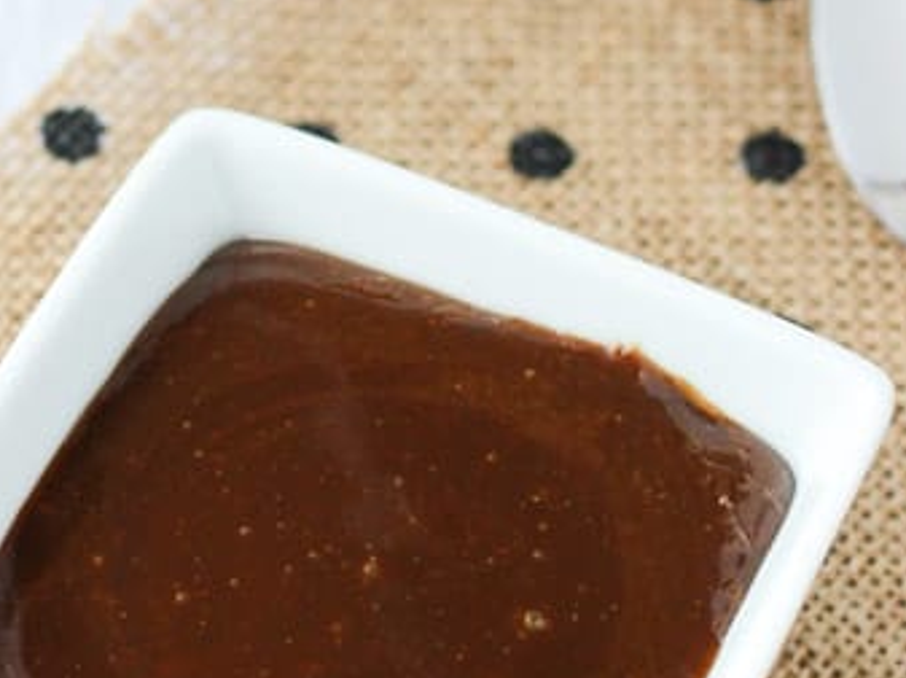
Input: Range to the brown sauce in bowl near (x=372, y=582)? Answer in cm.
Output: The brown sauce in bowl near (x=372, y=582) lies at roughly 39.2 centimeters from the camera.
